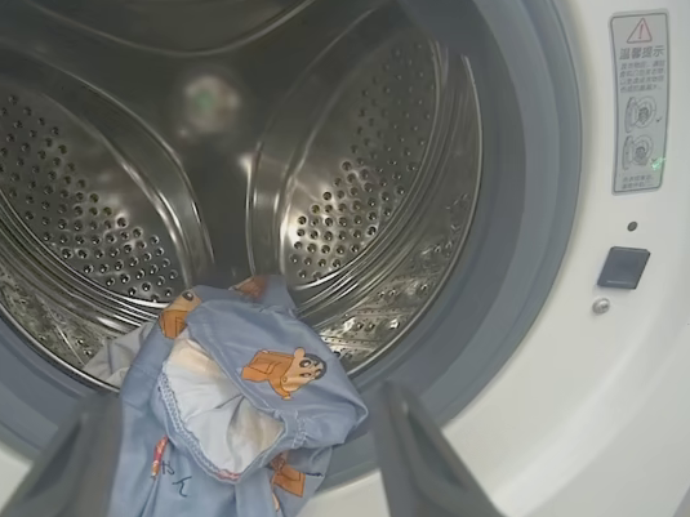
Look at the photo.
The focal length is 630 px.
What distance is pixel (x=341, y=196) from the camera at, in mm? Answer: 673
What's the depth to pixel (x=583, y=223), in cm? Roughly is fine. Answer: 33
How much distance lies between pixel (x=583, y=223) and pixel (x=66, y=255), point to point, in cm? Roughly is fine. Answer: 51
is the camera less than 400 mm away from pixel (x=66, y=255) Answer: nope
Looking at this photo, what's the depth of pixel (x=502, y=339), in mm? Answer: 344
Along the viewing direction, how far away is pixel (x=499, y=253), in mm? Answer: 339
